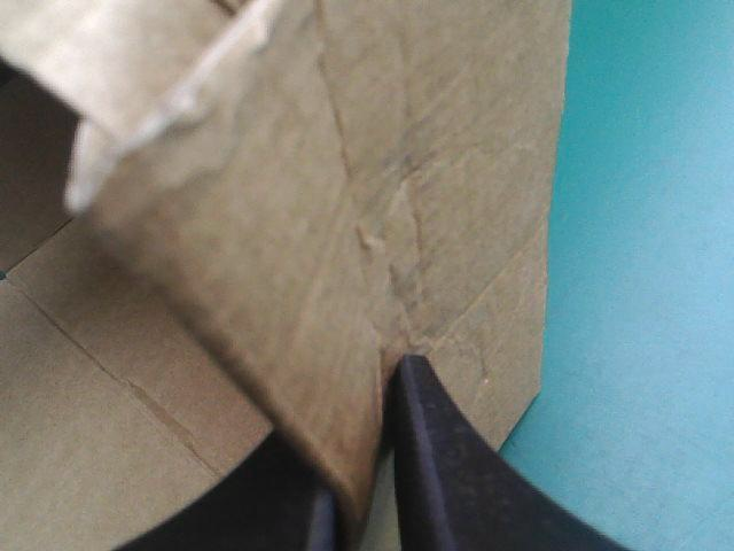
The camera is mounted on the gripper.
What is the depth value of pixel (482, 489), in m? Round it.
about 0.07 m
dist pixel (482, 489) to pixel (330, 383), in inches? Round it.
about 1 in
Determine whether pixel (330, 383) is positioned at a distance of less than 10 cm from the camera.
yes
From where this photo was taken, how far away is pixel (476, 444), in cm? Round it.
about 8 cm
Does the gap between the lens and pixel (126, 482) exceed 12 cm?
yes
